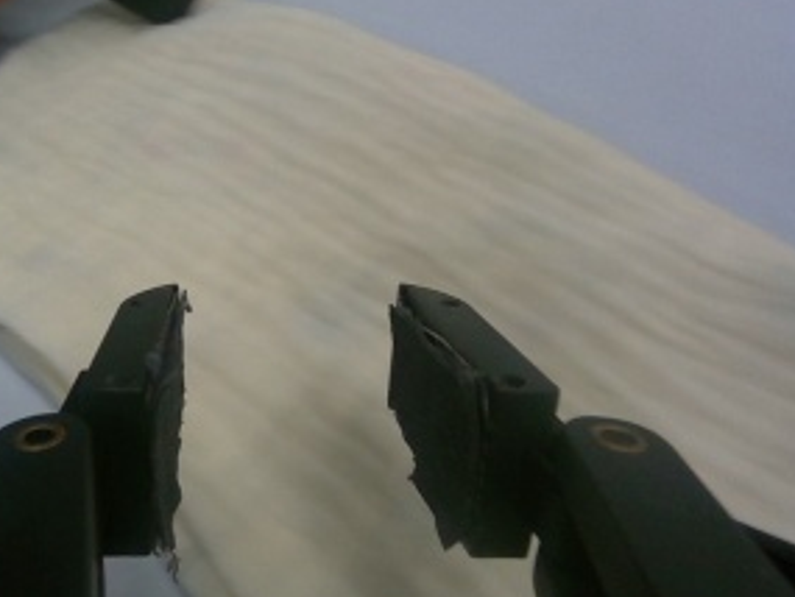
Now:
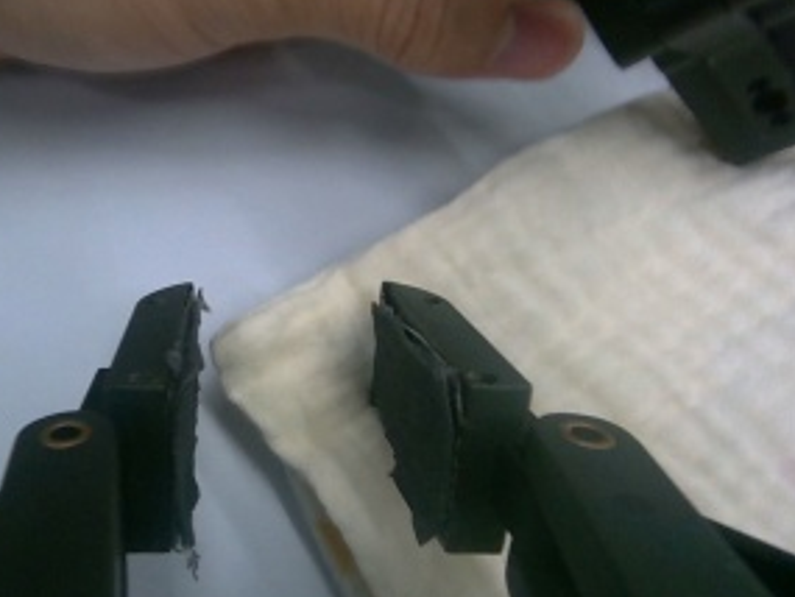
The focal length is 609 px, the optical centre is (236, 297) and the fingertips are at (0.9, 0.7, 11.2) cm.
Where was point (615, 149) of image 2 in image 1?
[74, 29]
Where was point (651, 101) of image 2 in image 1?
[101, 0]
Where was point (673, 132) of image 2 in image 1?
[117, 15]
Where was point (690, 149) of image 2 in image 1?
[131, 22]
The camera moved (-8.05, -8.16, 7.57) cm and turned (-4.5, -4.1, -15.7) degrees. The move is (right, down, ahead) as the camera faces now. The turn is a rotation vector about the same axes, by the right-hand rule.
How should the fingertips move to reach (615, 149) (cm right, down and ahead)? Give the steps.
Same point in image 1: (74, 29)
Lens distortion: small
Corrected for the turn = (74, 29) rotated by (4.5, 4.1, 15.7) degrees = (201, -55)
Shift in x = 201 - 615 = -414 px
Pixels from centre = 201 - 236 = -35 px
Depth = (focal length * move right - pixels from centre * move ahead) / shift = (609 * (-8.05) - (-35) * 7.57) / (-414) = (-4902.45 - (-264.95)) / (-414) = -4637.5 / (-414) = 11.2 cm
Right of the camera = (x - centre x) * depth / focal length = (615 - 236) * 11.2 / 609 = 7.0 cm
Down from the camera = (y - centre y) * depth / focal length = (149 - 297) * 11.2 / 609 = -2.7 cm
From the fingertips = (right, down, depth) - fingertips = (7.0, -2.7, 11.2) - (0.9, 0.7, 11.2) = (6.1, -3.4, 0.0) cm
Would the fingertips close on that exact spot? no
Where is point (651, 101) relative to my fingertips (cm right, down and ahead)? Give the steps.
Same point in image 1: (101, 0)
Lens distortion: small
Corrected for the turn = (101, 0) rotated by (4.5, 4.1, 15.7) degrees = (235, -79)
Shift in x = 235 - 651 = -416 px
Pixels from centre = 235 - 236 = -1 px
Depth = (focal length * move right - pixels from centre * move ahead) / shift = (609 * (-8.05) - (-1) * 7.57) / (-416) = (-4902.45 - (-7.57)) / (-416) = -4894.88 / (-416) = 11.8 cm
Right of the camera = (x - centre x) * depth / focal length = (651 - 236) * 11.8 / 609 = 8.0 cm
Down from the camera = (y - centre y) * depth / focal length = (101 - 297) * 11.8 / 609 = -3.8 cm
From the fingertips = (right, down, depth) - fingertips = (8.0, -3.8, 11.8) - (0.9, 0.7, 11.2) = (7.1, -4.5, 0.6) cm
Would the fingertips close on that exact spot? no
